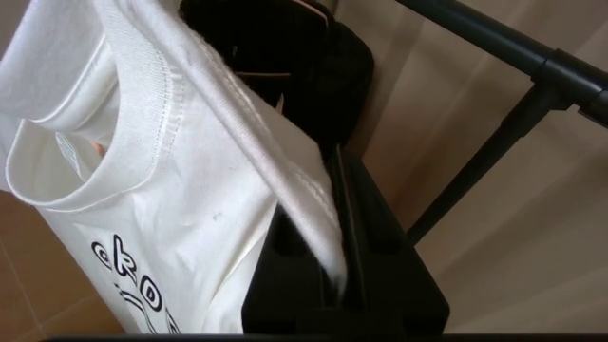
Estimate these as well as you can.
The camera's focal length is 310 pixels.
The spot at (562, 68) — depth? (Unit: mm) ~209 mm
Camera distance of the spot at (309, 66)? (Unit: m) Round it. ~0.62 m
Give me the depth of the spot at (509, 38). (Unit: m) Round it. ~0.22 m
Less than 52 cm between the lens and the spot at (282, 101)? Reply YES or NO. NO
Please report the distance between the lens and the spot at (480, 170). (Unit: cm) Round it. ~29 cm
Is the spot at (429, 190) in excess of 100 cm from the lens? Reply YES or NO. NO
